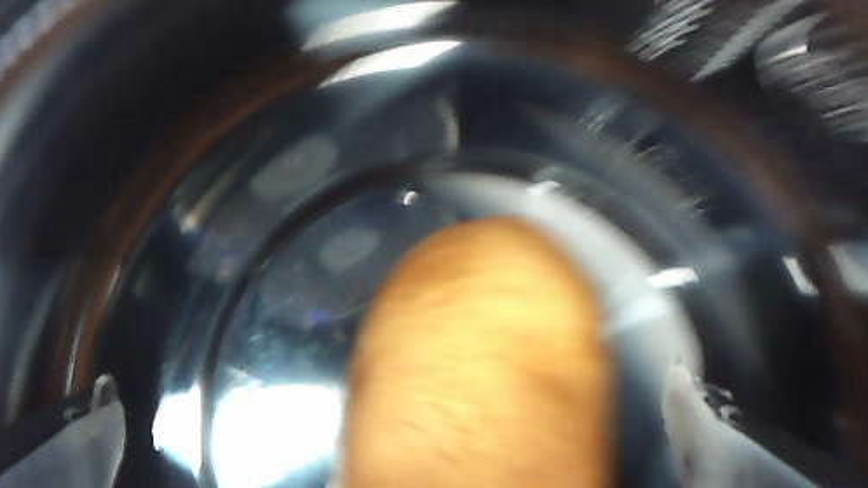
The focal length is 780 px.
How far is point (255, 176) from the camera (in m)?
0.206
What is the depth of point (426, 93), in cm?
20.2
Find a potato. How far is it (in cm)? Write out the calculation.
Location: (474, 427)
Edges: (340, 443), (610, 443)
Span in pixels = 610 - 340 = 270 px
Actual span ≈ 5.2 cm
Depth = focal length * actual span / span in pixels = 780 * 5.2 / 270 = 15.0 cm
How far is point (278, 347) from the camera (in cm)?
22.4
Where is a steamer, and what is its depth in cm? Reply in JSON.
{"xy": [40, 182], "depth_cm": 16.0}
